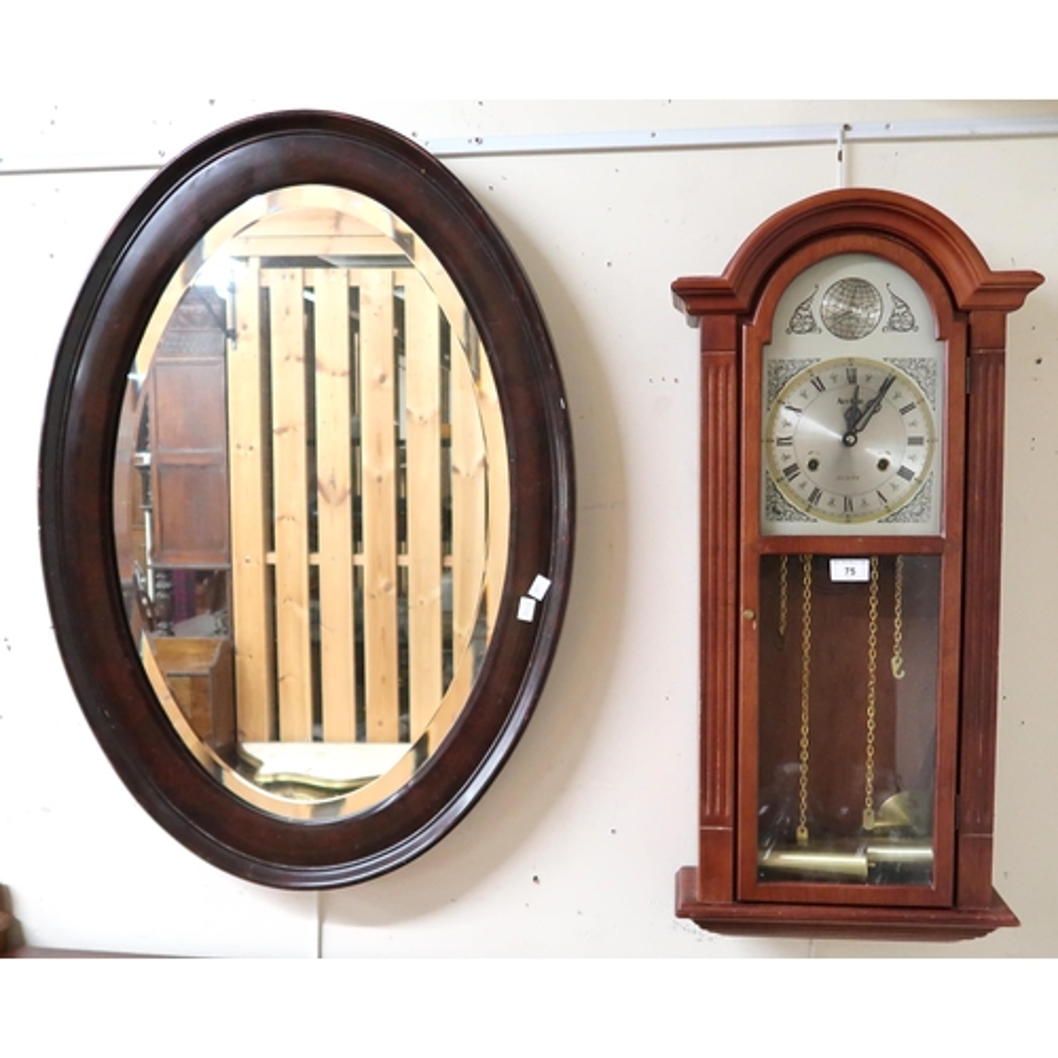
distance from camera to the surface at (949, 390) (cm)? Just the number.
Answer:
107.3
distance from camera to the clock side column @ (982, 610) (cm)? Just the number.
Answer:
107.9
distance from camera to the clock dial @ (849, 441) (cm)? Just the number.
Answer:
109.7
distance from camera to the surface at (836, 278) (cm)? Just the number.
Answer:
108.7
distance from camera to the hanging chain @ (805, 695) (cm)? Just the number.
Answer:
112.6
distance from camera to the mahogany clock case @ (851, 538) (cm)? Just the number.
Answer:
108.5
